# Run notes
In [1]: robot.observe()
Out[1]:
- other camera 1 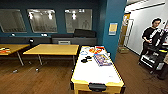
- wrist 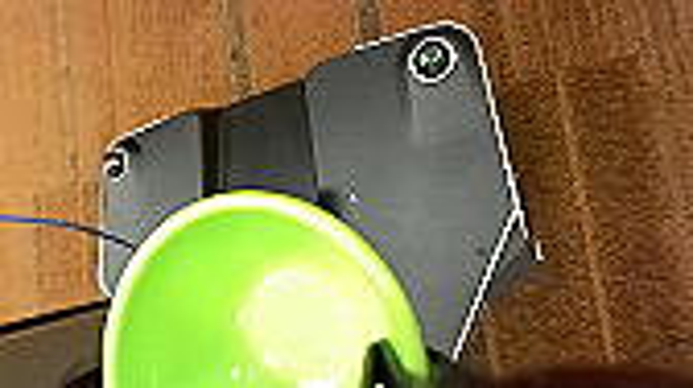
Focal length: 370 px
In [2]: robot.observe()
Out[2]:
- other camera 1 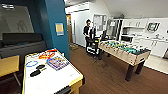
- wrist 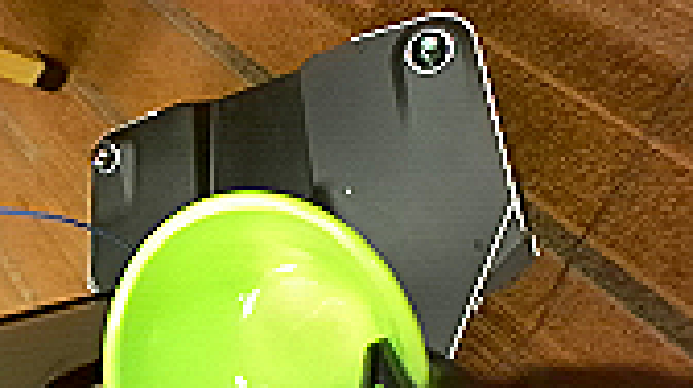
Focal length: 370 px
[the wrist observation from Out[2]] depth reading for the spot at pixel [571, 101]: 62.8 cm
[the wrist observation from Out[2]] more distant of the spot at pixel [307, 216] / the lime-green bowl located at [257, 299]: the lime-green bowl located at [257, 299]
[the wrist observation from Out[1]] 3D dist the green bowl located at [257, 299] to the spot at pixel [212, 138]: 47.2 cm
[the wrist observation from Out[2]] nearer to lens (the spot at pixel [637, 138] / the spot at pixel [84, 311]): the spot at pixel [84, 311]
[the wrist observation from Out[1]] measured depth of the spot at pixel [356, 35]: 77.5 cm
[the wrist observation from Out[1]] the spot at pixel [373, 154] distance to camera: 46.5 cm
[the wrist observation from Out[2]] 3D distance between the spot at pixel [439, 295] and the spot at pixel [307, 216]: 29.2 cm
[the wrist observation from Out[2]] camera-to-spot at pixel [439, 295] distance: 38.8 cm
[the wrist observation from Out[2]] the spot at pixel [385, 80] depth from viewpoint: 44.8 cm
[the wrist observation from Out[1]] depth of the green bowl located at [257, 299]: 16.9 cm
